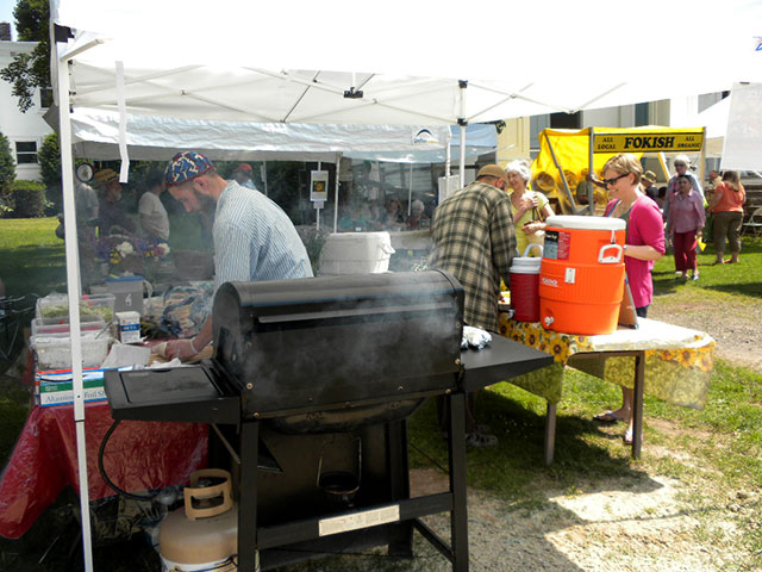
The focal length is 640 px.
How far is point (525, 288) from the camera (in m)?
3.303
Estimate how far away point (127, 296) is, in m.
3.727
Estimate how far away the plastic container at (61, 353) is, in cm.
244.5
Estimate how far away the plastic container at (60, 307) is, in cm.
309.0
